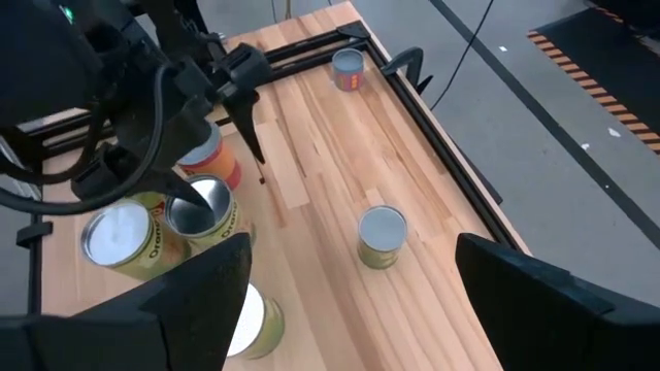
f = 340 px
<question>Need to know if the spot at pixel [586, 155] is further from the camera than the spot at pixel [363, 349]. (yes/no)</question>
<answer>yes</answer>
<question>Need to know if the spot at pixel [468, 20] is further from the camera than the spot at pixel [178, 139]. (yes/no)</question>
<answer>yes</answer>
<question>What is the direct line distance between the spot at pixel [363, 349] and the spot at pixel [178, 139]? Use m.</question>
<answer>0.402 m</answer>
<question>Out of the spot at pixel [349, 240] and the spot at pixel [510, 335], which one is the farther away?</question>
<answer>the spot at pixel [349, 240]</answer>
